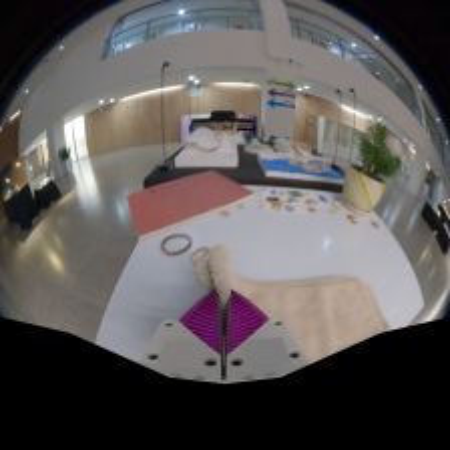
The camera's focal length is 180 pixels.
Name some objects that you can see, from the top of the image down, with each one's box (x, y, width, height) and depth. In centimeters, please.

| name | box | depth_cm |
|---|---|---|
| directional sign | [267, 98, 28, 10] | 276.0 |
| blue mat | [261, 159, 83, 20] | 83.2 |
| red board | [127, 171, 128, 68] | 48.8 |

